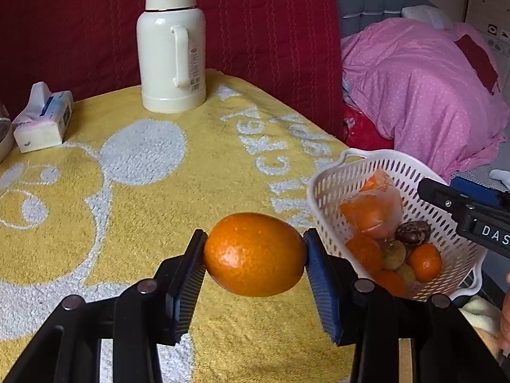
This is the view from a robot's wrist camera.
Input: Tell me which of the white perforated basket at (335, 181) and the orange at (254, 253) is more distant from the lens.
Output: white perforated basket
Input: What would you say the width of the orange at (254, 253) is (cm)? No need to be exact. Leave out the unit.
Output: 4
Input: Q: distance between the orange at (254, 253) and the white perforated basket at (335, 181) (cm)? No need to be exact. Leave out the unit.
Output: 18
